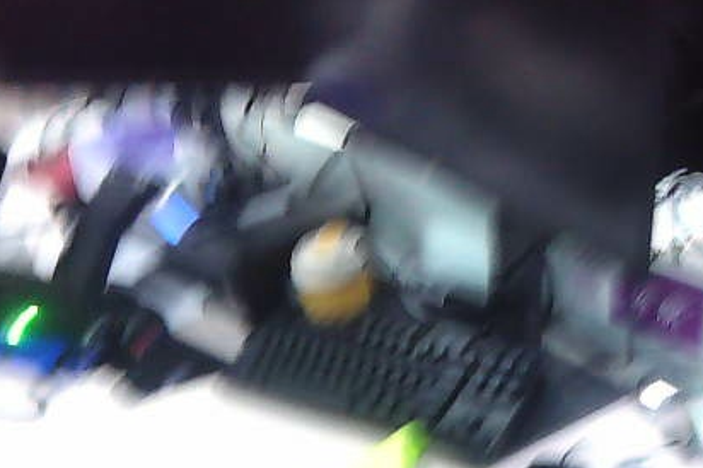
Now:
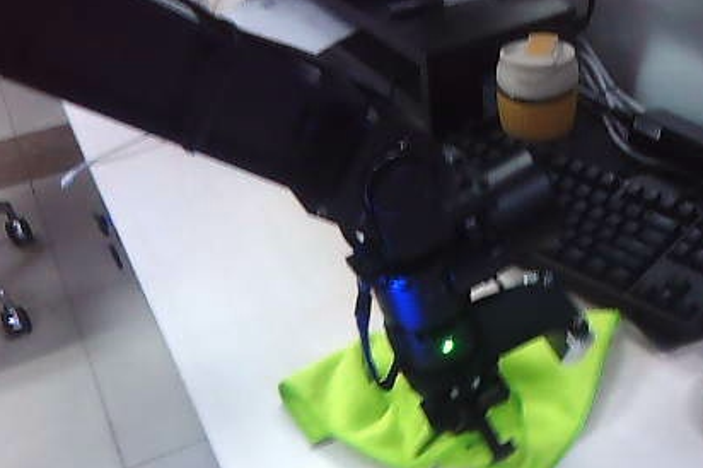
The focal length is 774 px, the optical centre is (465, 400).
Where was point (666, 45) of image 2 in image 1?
[437, 227]
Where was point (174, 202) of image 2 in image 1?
[4, 436]
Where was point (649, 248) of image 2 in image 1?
[444, 394]
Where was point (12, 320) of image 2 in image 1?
out of view
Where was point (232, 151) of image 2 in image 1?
moved
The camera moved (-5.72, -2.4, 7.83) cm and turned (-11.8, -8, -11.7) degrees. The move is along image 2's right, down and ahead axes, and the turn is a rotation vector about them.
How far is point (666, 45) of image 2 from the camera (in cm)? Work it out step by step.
Match in image 1: (437, 227)
Lens distortion: small
Corrected for the turn = (437, 227) rotated by (11.8, 8, 11.7) degrees = (603, 57)
Shift in x = 603 - 666 = -63 px
Pixels from centre = 603 - 465 = 138 px
Depth = (focal length * move right - pixels from centre * move ahead) / shift = (774 * (-5.72) - 138 * 7.83) / (-63) = (-4427.28 - 1080.54) / (-63) = -5507.82 / (-63) = 87.4 cm
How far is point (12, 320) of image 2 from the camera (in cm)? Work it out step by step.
Match in image 1: out of view, so can't triangulate
Depth ~ 183.0 cm
